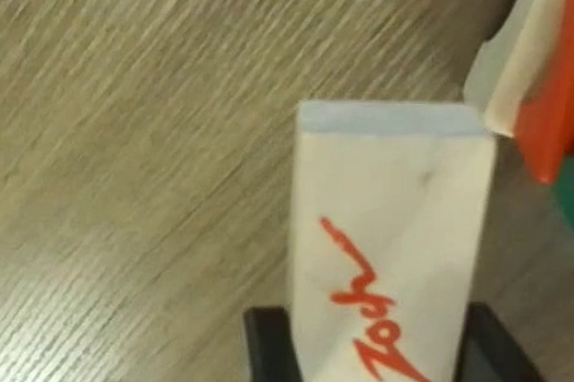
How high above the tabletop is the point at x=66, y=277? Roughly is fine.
0 mm
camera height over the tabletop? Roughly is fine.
263 mm
